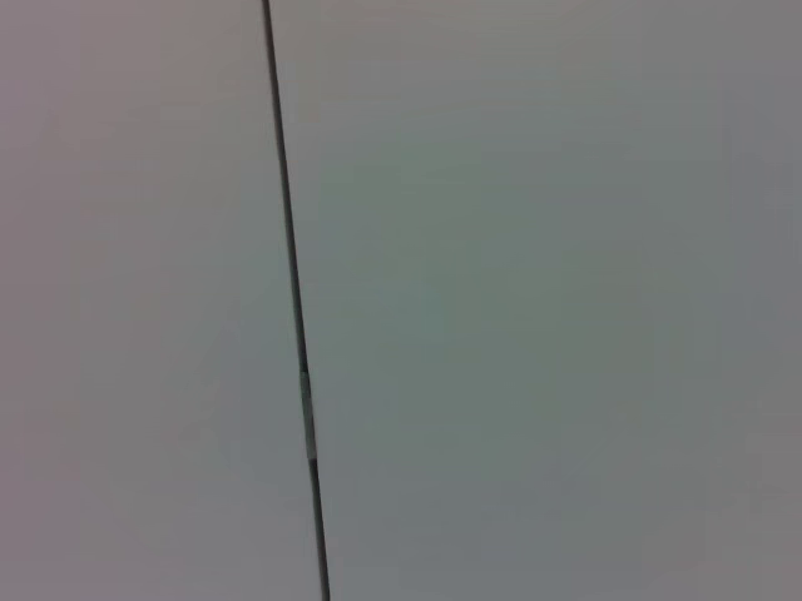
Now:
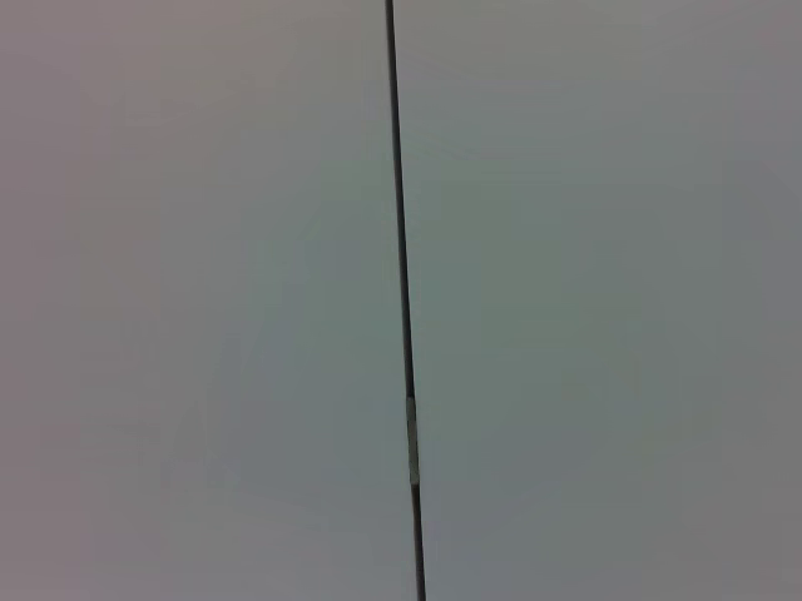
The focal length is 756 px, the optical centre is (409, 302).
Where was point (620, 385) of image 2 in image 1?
[511, 349]
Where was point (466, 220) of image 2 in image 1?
[353, 190]
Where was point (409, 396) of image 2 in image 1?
[302, 371]
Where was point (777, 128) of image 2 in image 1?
[653, 89]
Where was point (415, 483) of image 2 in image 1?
[312, 458]
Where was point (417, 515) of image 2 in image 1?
[317, 490]
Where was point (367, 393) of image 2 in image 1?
[260, 371]
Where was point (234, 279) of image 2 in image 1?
[114, 259]
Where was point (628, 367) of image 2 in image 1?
[518, 331]
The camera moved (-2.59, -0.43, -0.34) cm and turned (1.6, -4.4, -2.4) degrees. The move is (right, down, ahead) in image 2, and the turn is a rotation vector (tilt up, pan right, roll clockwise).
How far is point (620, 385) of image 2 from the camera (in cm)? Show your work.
Same point in image 1: (511, 349)
Lens distortion: small
Corrected for the turn = (511, 349) rotated by (-1.6, 4.4, 2.4) degrees = (569, 377)
Parallax in x = 569 − 620 = -51 px
Pixels from centre = 569 − 409 = 160 px
Depth = (focal length × move right − pixels from centre × move ahead) / parallax = (756 × (-2.59) − 160 × (-0.34)) / (-51) = (-1958.04 − (-54.4)) / (-51) = -1903.64 / (-51) = 37.3 cm
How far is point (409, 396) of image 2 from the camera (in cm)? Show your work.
Same point in image 1: (302, 371)
Lens distortion: small
Corrected for the turn = (302, 371) rotated by (-1.6, 4.4, 2.4) degrees = (357, 388)
Parallax in x = 357 − 409 = -52 px
Pixels from centre = 357 − 409 = -52 px
Depth = (focal length × move right − pixels from centre × move ahead) / parallax = (756 × (-2.59) − (-52) × (-0.34)) / (-52) = (-1958.04 − 17.68) / (-52) = -1975.72 / (-52) = 38.0 cm
